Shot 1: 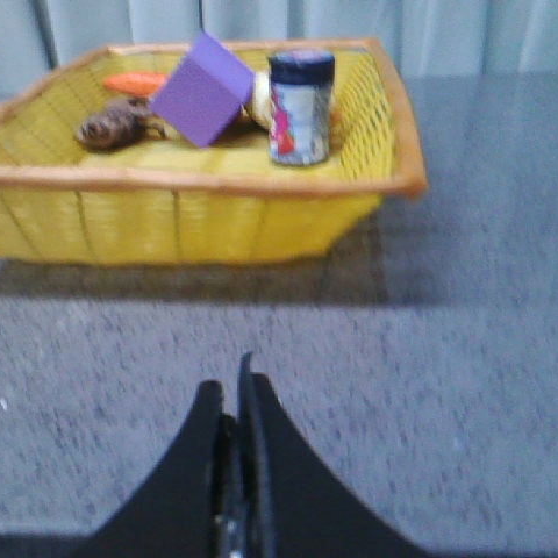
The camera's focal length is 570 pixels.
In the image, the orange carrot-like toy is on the left.
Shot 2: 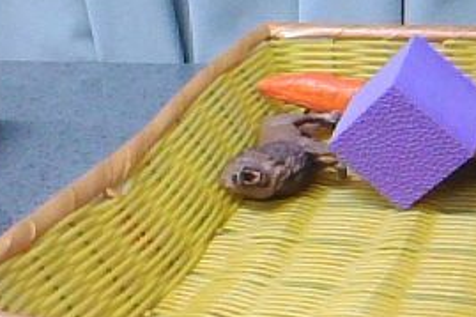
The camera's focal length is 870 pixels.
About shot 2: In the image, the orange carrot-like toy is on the right.
